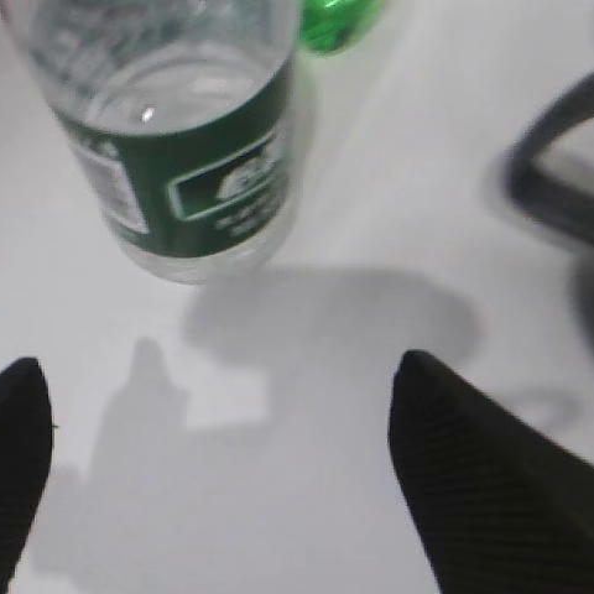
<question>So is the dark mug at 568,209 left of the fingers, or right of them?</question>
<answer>right</answer>
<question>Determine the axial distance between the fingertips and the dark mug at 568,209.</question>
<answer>0.045 metres</answer>
